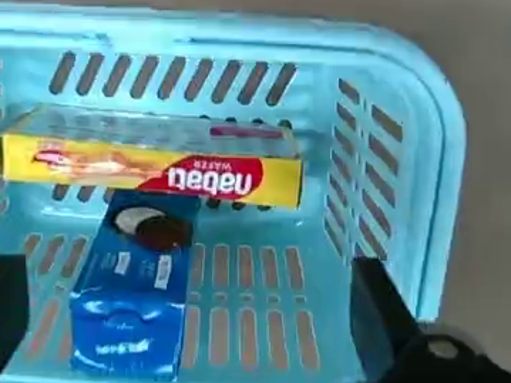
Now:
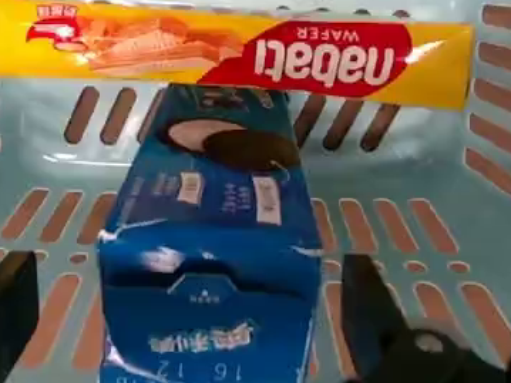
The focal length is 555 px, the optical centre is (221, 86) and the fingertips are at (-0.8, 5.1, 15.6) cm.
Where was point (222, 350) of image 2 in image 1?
[133, 353]
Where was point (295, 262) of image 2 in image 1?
[170, 310]
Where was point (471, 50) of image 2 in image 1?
[301, 172]
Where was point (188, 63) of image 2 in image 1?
[128, 178]
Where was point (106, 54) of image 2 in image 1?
[78, 173]
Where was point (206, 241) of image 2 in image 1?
[125, 299]
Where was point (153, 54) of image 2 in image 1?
[107, 174]
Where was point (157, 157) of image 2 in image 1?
[107, 237]
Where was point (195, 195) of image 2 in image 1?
[124, 268]
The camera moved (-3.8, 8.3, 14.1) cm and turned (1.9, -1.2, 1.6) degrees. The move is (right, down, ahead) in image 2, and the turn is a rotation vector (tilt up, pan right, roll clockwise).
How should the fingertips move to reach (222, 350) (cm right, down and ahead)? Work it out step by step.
Same point in image 1: (133, 353)
Lens distortion: small
Corrected for the turn = (133, 353) rotated by (-1.9, 1.2, -1.6) degrees = (151, 377)
Disparity in x = 151 - 222 = -71 px
Pixels from centre = 151 - 221 = -70 px
Depth = (focal length * move right - pixels from centre * move ahead) / disparity = (555 * (-3.8) - (-70) * 14.1) / (-71) = (-2109 - (-987)) / (-71) = -1122 / (-71) = 15.8 cm
Right of the camera = (x - centre x) * depth / focal length = (222 - 221) * 15.8 / 555 = 0.0 cm
Down from the camera = (y - centre y) * depth / focal length = (350 - 86) * 15.8 / 555 = 7.5 cm
From the fingertips = (right, down, depth) - fingertips = (0.0, 7.5, 15.8) - (-0.8, 5.1, 15.6) = (0.8, 2.4, 0.2) cm
Is that point where the fingertips would close? no
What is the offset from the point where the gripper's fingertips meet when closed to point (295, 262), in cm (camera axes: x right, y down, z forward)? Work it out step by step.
Same point in image 1: (170, 310)
Lens distortion: small
Corrected for the turn = (170, 310) rotated by (-1.9, 1.2, -1.6) degrees = (188, 333)
Disparity in x = 188 - 295 = -107 px
Pixels from centre = 188 - 221 = -33 px
Depth = (focal length * move right - pixels from centre * move ahead) / disparity = (555 * (-3.8) - (-33) * 14.1) / (-107) = (-2109 - (-465.3)) / (-107) = -1643.7 / (-107) = 15.4 cm
Right of the camera = (x - centre x) * depth / focal length = (295 - 221) * 15.4 / 555 = 2.1 cm
Down from the camera = (y - centre y) * depth / focal length = (262 - 86) * 15.4 / 555 = 4.9 cm
From the fingertips = (right, down, depth) - fingertips = (2.1, 4.9, 15.4) - (-0.8, 5.1, 15.6) = (2.9, -0.2, -0.2) cm
Is that point where the fingertips would close? maybe
